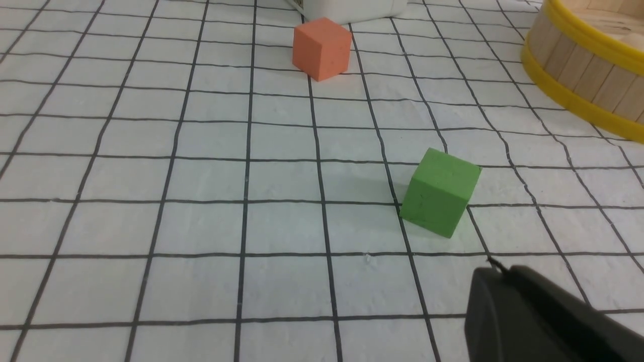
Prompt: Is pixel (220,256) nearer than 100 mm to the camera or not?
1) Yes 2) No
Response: 2

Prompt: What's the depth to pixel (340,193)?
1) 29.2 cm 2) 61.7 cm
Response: 1

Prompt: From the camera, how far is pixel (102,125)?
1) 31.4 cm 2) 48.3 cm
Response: 1

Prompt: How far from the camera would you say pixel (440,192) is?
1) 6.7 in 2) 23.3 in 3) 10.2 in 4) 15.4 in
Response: 3

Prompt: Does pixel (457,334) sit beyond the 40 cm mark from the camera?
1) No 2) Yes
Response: 1

